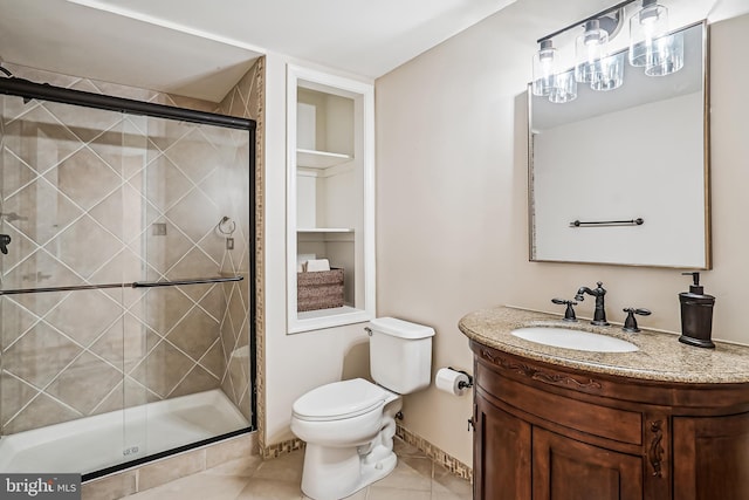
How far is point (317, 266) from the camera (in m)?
2.677
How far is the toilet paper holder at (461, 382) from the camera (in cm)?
193.4
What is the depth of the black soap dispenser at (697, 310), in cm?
111.9
